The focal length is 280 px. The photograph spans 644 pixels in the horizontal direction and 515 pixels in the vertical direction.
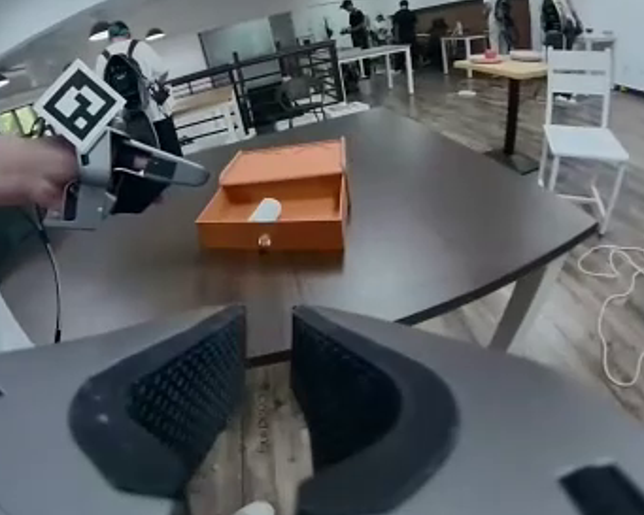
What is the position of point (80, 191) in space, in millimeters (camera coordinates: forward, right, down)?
(203, -225, -49)

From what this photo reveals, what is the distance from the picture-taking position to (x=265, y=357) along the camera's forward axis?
0.343m

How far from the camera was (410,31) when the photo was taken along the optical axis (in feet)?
14.566

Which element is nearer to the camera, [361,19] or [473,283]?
[473,283]

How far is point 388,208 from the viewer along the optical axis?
1.688 ft

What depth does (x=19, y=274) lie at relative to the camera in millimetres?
462

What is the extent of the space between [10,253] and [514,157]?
9.127 ft

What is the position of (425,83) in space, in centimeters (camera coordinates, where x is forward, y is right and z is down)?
(412.0, 185.6, -274.1)

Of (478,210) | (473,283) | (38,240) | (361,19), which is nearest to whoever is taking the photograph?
(473,283)

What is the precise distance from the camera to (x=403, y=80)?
14.908 feet

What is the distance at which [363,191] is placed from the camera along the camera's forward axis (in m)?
0.567

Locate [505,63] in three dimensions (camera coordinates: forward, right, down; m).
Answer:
(1.504, 1.301, -1.176)

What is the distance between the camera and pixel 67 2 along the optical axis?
155.2 centimetres

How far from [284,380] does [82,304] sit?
855mm

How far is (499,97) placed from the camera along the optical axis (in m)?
3.127

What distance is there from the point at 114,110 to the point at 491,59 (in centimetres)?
224.0

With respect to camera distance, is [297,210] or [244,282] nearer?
[244,282]

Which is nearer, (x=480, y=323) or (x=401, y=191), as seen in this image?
(x=401, y=191)

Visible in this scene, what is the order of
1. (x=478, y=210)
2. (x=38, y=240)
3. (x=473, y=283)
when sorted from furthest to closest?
(x=38, y=240)
(x=478, y=210)
(x=473, y=283)

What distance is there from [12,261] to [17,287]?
17.2 cm

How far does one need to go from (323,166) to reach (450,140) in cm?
38.5

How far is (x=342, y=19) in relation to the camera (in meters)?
4.474

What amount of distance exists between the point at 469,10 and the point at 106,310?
6298 mm
